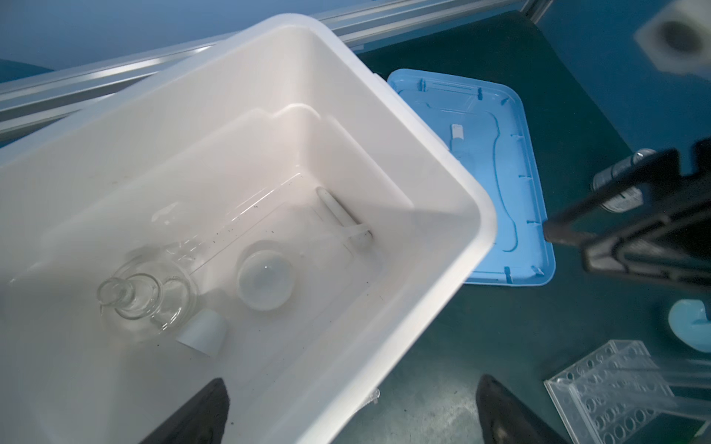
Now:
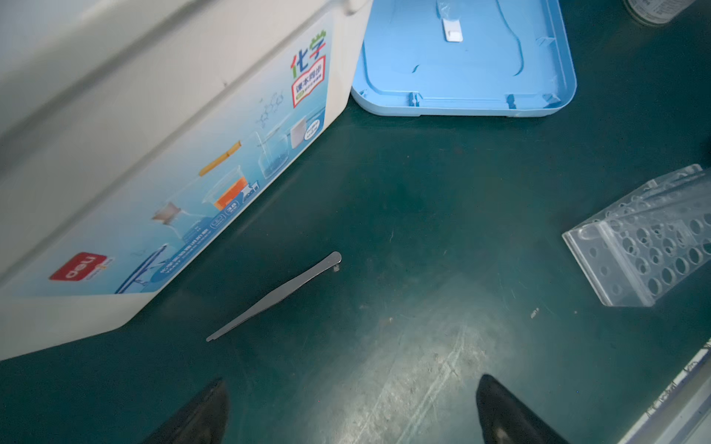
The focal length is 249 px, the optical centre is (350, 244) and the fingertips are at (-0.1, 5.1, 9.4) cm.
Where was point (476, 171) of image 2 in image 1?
[480, 327]
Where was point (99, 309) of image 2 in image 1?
out of view
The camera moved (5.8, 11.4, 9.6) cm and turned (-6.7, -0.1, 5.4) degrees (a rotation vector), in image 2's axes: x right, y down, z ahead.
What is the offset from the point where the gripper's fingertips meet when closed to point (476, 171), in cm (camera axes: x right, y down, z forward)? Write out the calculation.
Match in image 1: (480, 327)
Lens distortion: small, but non-square pixels can throw off triangulation
Depth by eye ≈ 24.9 cm
Right of the camera ≈ 12.6 cm
Down from the camera ≈ -6.9 cm
Offset = (right, down, depth) - fingertips = (12.6, -6.9, 24.9) - (-0.1, 5.1, 9.4) = (12.7, -12.0, 15.5) cm
Is that point where the fingertips would close? no
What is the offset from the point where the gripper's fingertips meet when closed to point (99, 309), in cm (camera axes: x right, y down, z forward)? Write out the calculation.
Match in image 1: out of view, so can't triangulate
Depth by eye ≈ 14.6 cm
Right of the camera ≈ -14.8 cm
Down from the camera ≈ 3.5 cm
Offset = (right, down, depth) - fingertips = (-14.8, 3.5, 14.6) - (-0.1, 5.1, 9.4) = (-14.7, -1.6, 5.2) cm
Is that point where the fingertips would close? no
